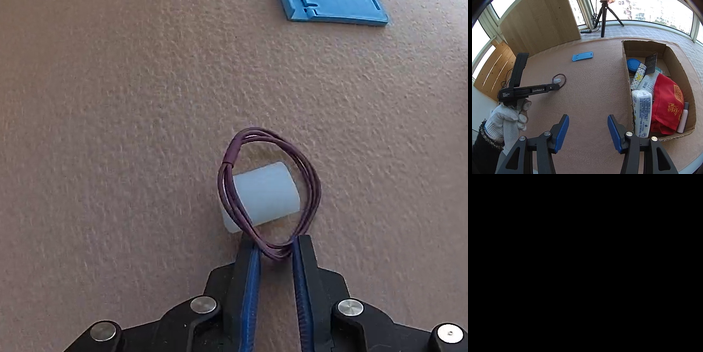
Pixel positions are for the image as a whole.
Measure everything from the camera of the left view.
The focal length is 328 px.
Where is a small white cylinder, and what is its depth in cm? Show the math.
Location: (260, 194)
Opposite edges: (240, 202), (294, 184)
Span in pixels = √((294 - 240)² + (202 - 184)²) = 57 px
Actual span ≈ 2.3 cm
Distance from the camera = focal length · actual span / span in pixels = 328 · 2.3 / 57 = 13.2 cm
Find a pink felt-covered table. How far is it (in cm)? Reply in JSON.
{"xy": [61, 111], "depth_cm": 11.9}
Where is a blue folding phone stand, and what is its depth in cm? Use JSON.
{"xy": [330, 3], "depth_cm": 18.5}
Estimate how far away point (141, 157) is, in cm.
12.4
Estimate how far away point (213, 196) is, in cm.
12.8
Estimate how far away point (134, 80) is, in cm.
13.4
